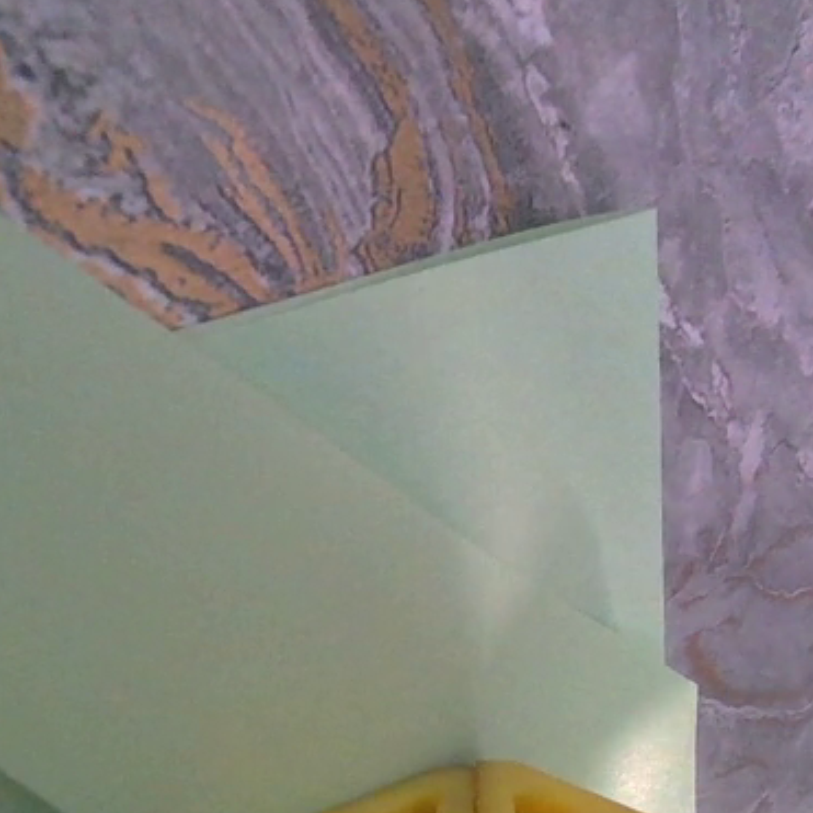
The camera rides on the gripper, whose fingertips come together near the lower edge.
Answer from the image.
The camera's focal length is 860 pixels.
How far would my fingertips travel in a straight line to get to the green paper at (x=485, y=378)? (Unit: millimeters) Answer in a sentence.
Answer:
The distance from the fingertips to the green paper at (x=485, y=378) is 47 millimeters.
